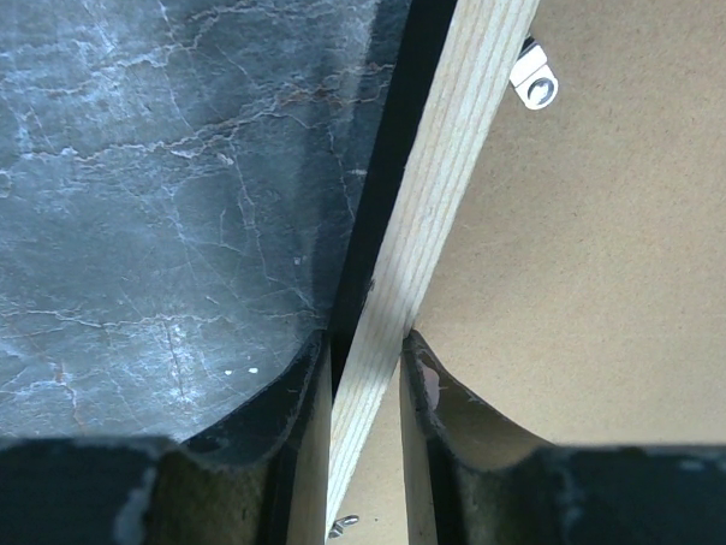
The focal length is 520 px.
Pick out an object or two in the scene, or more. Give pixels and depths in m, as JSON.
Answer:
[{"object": "light wood rail", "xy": [445, 177], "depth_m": 0.109}]

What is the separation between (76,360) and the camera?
0.14m

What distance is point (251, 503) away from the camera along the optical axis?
0.157 feet

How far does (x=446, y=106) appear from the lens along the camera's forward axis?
10.1 cm

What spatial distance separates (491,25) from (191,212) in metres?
0.07

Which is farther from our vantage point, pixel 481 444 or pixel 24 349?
pixel 24 349

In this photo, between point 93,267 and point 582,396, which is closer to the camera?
point 93,267

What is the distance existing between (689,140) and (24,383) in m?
0.19

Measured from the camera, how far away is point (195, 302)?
137mm

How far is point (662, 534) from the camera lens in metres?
0.03

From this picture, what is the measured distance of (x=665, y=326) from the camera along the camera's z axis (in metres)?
0.18

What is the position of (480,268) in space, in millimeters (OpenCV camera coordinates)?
(32, -1, 143)

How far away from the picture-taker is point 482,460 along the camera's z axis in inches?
2.50

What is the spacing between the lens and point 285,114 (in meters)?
0.11

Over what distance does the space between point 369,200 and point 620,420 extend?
0.16 metres

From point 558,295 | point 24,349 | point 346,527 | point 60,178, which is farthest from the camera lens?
point 346,527

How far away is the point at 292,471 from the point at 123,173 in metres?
0.08

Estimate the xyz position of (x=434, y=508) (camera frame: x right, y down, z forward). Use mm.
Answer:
(9, 29, 64)
